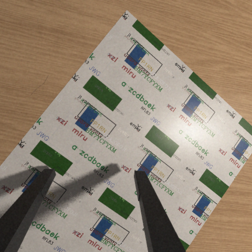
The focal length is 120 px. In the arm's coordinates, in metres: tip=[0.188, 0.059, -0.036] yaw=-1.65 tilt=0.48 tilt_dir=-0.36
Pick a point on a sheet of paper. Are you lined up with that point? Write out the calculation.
Sheet of paper: pixel (112, 139)
Spot straight below the gripper: (94, 167)
Error right in the picture ≈ 0.017 m
Error up in the picture ≈ 0.027 m
Picture right, in the arm's axes = (cos(yaw), sin(yaw)) = (cos(-1.65), sin(-1.65)) = (-0.079, -0.997)
Picture up, in the arm's axes = (-sin(yaw), cos(yaw)) = (0.997, -0.079)
Move = error right × picture right + error up × picture up = 0.017 × (-0.079, -0.997) + 0.027 × (0.997, -0.079) = (0.026, -0.019) m
New position = tip + move = (0.188, 0.059) + (0.026, -0.019) = (0.214, 0.040) m
Length of the move = √(0.026² + (-0.019)²) = 0.032 m
Lined up (within 0.02 m)? 0.032 ≥ 0.02, so no
